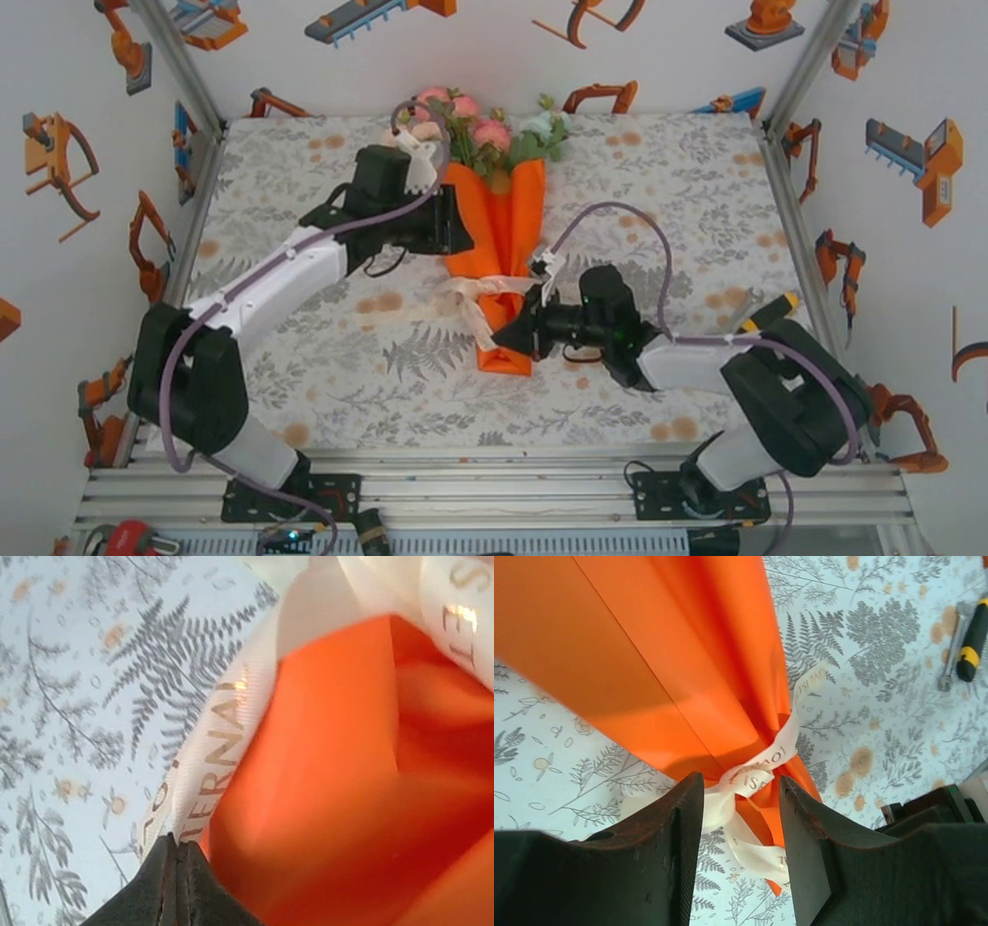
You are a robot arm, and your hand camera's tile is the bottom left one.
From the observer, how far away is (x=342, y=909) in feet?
0.466

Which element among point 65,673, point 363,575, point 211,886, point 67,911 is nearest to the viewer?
point 211,886

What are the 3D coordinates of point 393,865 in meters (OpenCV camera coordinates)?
(0.038, 0.033, 0.141)

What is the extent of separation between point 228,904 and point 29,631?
12.62 inches

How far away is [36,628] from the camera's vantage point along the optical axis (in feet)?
1.169

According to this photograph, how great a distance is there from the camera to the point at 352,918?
0.465ft

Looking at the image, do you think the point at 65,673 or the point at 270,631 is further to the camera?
the point at 65,673

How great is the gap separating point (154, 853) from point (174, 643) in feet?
0.608

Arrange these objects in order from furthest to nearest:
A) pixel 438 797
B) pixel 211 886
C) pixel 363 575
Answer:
pixel 363 575, pixel 438 797, pixel 211 886

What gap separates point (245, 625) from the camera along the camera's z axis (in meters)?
0.275

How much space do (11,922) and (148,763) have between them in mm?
118

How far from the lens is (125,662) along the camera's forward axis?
305 millimetres

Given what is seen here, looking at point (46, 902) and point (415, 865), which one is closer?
point (415, 865)

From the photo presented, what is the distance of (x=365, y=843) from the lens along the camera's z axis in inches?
5.35

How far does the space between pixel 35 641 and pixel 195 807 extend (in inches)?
10.38

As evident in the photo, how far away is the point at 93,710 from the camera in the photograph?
0.302 metres

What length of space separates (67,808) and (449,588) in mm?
219

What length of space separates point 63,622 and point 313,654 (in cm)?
25.5

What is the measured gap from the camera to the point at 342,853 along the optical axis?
0.136 meters

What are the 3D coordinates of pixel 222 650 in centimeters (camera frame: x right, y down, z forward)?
(-1.3, -4.6, 27.6)

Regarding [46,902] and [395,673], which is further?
[46,902]

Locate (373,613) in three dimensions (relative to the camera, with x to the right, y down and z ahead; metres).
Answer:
(0.035, -0.036, 0.156)

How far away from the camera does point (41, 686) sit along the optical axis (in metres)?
0.331
